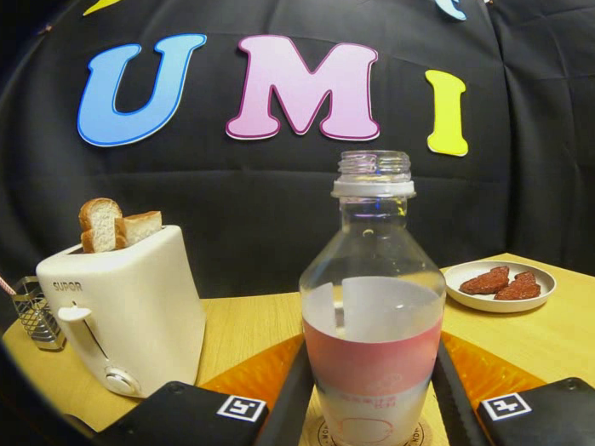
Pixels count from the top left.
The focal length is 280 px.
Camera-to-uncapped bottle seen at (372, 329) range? Roughly 3.5 inches from the viewpoint.
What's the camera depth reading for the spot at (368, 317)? I'd estimate 3.6 inches.
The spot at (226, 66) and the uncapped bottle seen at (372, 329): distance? About 25.0 inches, straight-line.
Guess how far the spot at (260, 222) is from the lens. Estimated at 22.5 inches.
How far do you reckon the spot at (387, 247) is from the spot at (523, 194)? It comes to 40.1 inches.
